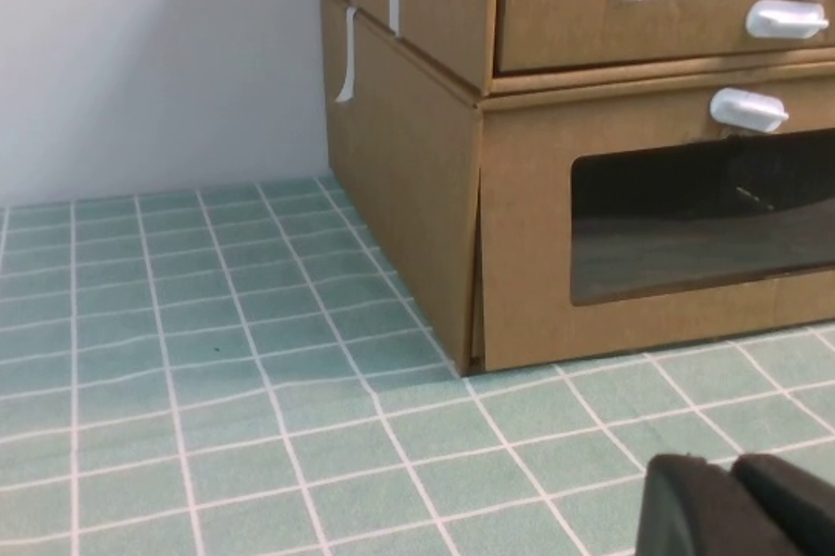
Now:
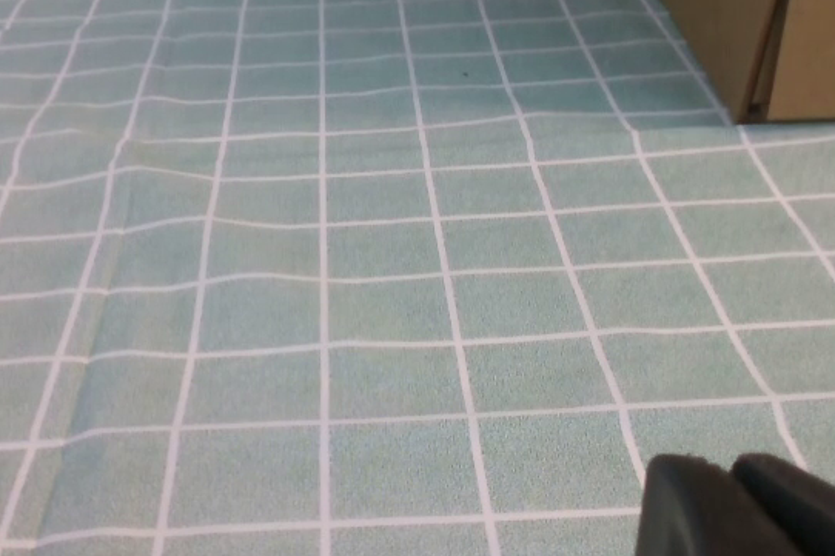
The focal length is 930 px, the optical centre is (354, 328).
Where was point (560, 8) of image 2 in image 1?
[301, 275]
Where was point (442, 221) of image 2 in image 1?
[199, 509]
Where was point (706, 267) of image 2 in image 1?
[448, 525]
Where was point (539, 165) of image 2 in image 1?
[291, 437]
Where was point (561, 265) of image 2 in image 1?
[316, 543]
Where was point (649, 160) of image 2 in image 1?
[390, 420]
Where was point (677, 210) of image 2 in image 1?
[418, 468]
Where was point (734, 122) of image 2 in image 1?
[460, 374]
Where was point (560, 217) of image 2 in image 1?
[312, 490]
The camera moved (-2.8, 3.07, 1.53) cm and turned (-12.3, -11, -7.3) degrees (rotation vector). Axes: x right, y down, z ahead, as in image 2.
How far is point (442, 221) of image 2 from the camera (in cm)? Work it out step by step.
In image 1: (199, 509)
Lens distortion: small
Without the rotation = (199, 509) rotated by (12.3, 11, 7.3) degrees = (372, 297)
Shift in y = 297 − 221 = 76 px
Pixels from centre = 297 − 328 = -31 px
Depth = (focal length × move down − pixels from centre × move ahead) / shift = (930 × 3.07 − (-31) × 1.53) / 76 = (2855.1 − (-47.43)) / 76 = 2902.53 / 76 = 38.2 cm
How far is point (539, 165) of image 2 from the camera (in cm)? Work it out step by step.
In image 1: (291, 437)
Lens distortion: small
Without the rotation = (291, 437) rotated by (12.3, 11, 7.3) degrees = (470, 239)
Shift in y = 239 − 165 = 74 px
Pixels from centre = 239 − 328 = -89 px
Depth = (focal length × move down − pixels from centre × move ahead) / shift = (930 × 3.07 − (-89) × 1.53) / 74 = (2855.1 − (-136.17)) / 74 = 2991.27 / 74 = 40.4 cm
